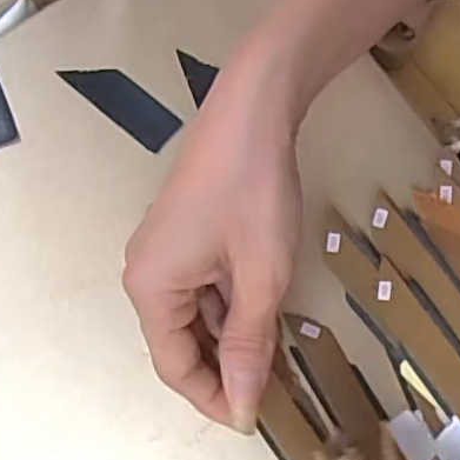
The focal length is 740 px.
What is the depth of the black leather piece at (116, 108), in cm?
37.2
